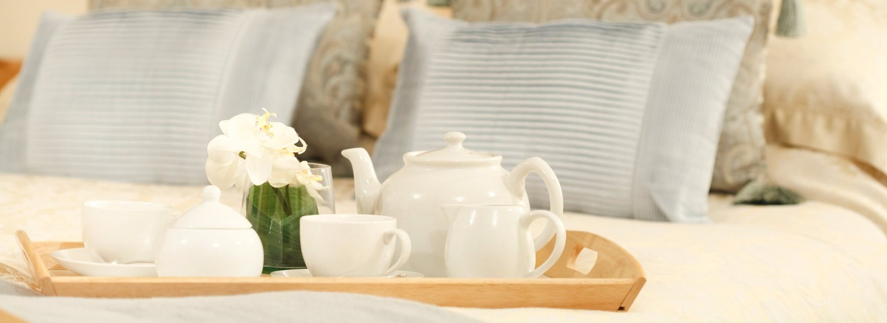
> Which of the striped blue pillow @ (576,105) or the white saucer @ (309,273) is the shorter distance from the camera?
Looks like the white saucer.
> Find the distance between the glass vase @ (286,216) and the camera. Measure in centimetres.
Close to 103.8cm.
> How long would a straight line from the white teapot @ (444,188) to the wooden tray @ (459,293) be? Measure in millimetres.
~135mm
